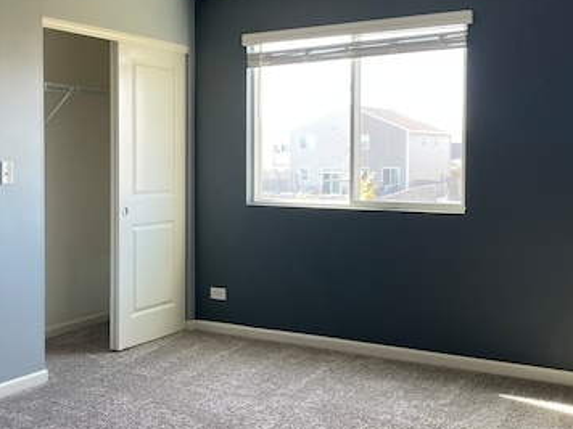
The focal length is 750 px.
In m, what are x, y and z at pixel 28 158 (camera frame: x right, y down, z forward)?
(-1.43, -0.31, 4.03)

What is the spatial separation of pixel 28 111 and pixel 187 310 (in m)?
2.09

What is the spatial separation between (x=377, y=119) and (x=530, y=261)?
1256 millimetres

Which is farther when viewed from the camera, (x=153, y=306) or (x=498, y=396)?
(x=153, y=306)

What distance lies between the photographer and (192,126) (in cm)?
545

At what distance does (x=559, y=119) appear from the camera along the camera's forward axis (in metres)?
4.37

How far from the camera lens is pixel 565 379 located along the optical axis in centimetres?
445

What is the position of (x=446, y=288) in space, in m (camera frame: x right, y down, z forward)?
(0.96, 0.45, 4.73)

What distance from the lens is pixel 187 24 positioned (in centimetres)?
533

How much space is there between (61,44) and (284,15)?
1588mm

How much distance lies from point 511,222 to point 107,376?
2500mm

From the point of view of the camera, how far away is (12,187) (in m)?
3.94

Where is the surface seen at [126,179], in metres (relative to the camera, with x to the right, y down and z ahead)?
(-1.04, -0.23, 4.82)

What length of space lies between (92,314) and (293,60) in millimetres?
2434

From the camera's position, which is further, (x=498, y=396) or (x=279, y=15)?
(x=279, y=15)

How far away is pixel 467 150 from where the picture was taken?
15.1ft

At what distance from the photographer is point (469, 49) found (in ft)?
15.0

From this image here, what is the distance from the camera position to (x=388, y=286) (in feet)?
16.1

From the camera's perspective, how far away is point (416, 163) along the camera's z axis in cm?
482

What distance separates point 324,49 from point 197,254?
1.74m

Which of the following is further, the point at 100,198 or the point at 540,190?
the point at 100,198
